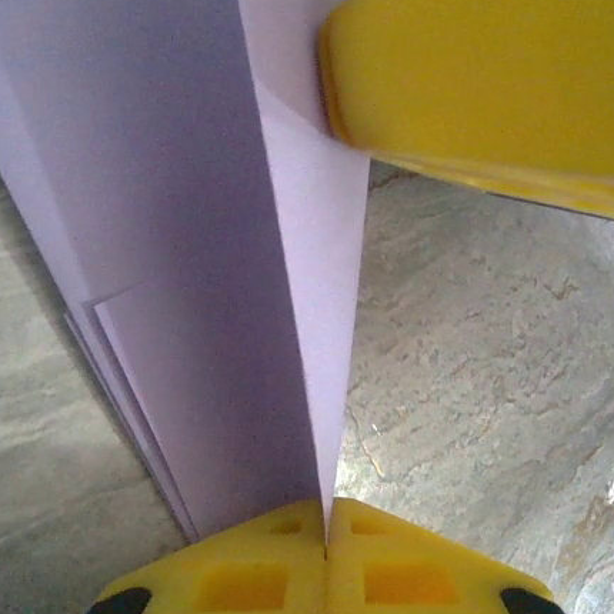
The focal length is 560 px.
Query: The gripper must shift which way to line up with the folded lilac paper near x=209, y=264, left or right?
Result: left
